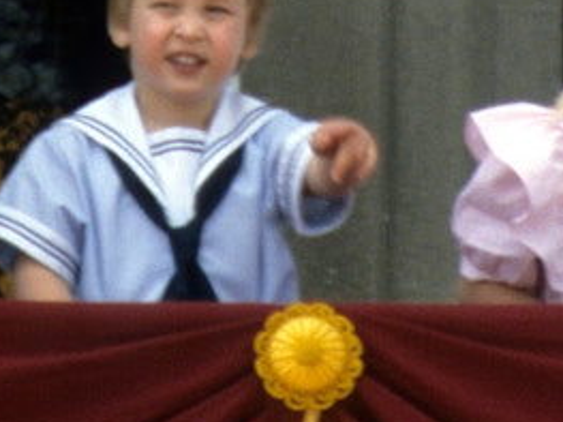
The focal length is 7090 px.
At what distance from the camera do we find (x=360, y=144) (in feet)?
34.2

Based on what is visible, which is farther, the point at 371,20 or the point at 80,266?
the point at 371,20

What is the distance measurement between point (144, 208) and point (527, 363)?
6.00 ft

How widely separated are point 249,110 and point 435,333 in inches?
84.9

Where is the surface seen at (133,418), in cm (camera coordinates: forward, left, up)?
(894, 19, -26)

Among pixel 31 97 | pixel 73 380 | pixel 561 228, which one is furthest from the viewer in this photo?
pixel 31 97

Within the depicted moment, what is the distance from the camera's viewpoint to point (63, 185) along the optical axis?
1084cm

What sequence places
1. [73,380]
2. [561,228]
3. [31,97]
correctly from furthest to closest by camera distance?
[31,97]
[561,228]
[73,380]

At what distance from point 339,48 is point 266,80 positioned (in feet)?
0.56

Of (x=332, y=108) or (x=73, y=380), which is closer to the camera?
(x=73, y=380)

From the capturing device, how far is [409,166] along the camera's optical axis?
1522 centimetres

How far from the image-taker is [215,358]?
900cm

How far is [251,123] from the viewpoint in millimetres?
11093

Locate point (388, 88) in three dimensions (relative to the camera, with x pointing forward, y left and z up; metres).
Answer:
(15.25, -0.23, 0.26)

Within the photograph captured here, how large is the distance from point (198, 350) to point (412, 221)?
20.6 feet

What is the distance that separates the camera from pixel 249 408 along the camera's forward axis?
9.03 meters

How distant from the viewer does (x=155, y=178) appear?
10.9 meters

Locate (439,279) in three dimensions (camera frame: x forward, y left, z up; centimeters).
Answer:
(1521, -34, -15)

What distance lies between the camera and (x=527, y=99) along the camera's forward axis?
1524cm

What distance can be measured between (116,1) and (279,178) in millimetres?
419

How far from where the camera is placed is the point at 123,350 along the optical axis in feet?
29.3

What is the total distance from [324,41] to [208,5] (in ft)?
14.0
